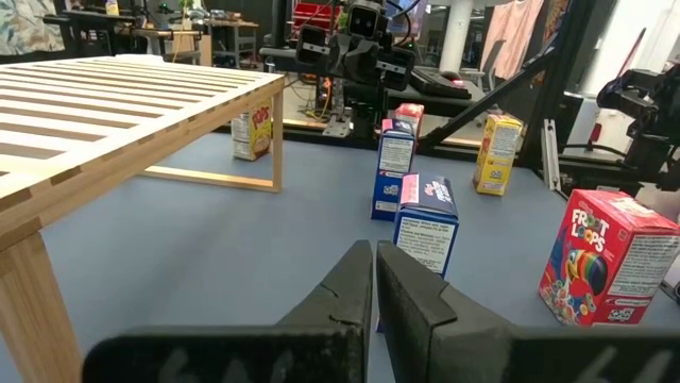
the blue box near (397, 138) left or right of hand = Right.
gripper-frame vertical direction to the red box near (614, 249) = Down.
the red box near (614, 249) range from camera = 26.2 cm.
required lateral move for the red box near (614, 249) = Right.
